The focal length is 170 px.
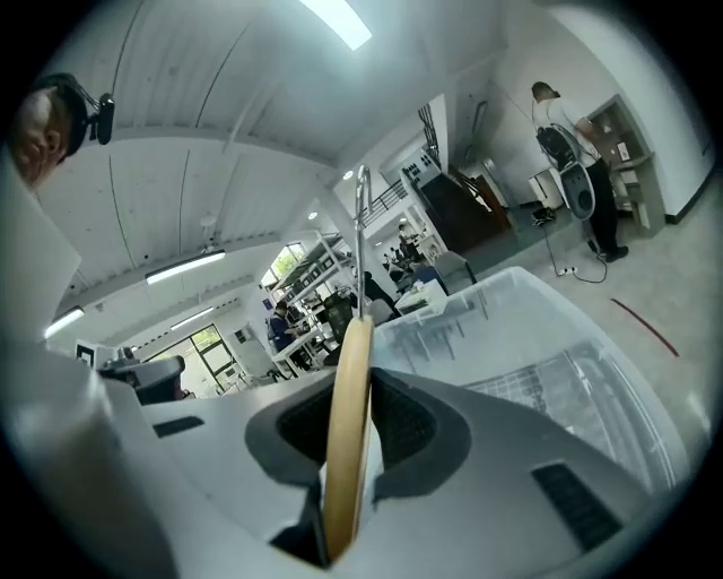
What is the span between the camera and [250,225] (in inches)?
100.26

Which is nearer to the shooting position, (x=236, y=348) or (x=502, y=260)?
(x=502, y=260)

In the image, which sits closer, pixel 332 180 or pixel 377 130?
pixel 377 130

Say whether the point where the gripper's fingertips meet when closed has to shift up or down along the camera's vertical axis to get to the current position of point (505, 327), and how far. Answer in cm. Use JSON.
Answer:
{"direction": "down", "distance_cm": 5.0}

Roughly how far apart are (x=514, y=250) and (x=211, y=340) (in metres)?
7.566

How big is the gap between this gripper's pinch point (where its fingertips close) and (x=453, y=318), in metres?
0.396

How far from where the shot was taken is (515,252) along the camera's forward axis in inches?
68.63

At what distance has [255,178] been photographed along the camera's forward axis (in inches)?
68.70

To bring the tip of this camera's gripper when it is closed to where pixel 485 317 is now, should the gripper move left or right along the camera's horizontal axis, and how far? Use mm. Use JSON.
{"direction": "right", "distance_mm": 318}

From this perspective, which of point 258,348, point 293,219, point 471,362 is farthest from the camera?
point 258,348

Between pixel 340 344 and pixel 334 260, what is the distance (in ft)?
3.939

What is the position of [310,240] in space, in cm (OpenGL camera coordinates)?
(-194.1, 174.9, -613.6)

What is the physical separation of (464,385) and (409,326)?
0.870 feet

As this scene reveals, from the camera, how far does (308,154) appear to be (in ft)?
6.059

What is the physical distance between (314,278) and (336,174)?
170.1 centimetres

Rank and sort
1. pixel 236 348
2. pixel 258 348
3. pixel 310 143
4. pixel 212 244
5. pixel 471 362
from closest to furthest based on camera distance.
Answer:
pixel 471 362 → pixel 310 143 → pixel 212 244 → pixel 236 348 → pixel 258 348

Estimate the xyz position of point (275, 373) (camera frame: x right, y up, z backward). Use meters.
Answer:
(-1.300, -1.303, -2.239)

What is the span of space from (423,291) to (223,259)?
11.662 ft

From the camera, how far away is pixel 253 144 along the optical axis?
1157 millimetres

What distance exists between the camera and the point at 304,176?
2316mm

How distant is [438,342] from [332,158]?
2.880 m

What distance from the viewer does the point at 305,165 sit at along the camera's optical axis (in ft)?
6.870

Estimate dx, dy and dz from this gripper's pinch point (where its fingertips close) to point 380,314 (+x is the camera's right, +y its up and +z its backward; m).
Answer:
(0.219, -0.272, -1.844)

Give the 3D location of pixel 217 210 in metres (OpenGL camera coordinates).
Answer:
(-1.909, 1.006, -1.747)

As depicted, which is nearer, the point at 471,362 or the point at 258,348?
the point at 471,362

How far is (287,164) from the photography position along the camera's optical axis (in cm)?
187.3

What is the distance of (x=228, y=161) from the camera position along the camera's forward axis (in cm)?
126.1
